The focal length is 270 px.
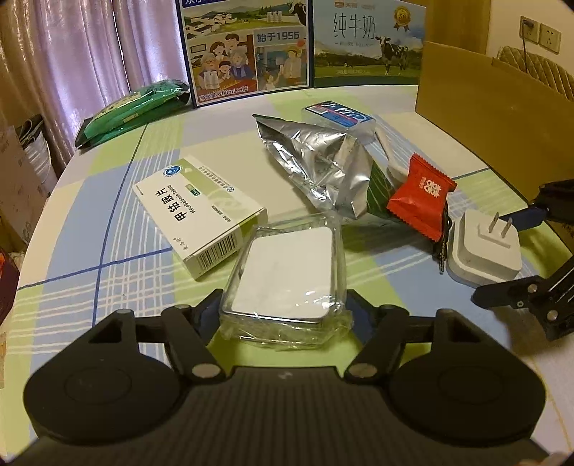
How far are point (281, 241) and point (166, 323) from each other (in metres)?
0.092

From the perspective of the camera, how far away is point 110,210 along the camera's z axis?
0.787 ft

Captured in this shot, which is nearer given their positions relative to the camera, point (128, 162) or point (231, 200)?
point (231, 200)

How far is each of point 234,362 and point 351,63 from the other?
0.522m

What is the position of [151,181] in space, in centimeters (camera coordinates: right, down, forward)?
(-12.6, -4.5, 22.6)

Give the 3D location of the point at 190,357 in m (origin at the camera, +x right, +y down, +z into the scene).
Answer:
(-0.026, 0.035, 0.065)

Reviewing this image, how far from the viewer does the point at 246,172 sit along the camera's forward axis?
0.271 metres

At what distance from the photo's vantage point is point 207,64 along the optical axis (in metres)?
0.369

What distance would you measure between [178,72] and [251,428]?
4.626 feet

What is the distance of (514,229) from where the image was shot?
0.160 meters

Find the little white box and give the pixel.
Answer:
[287, 276]

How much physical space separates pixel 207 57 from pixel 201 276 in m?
0.367

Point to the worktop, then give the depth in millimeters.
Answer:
[108, 230], 220 millimeters

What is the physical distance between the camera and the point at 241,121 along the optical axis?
361 mm

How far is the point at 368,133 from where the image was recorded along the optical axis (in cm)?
29.3

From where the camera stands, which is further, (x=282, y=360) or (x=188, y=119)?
(x=188, y=119)

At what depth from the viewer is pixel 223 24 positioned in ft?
1.073

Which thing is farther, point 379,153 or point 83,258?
point 379,153

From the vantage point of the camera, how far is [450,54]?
0.256 m
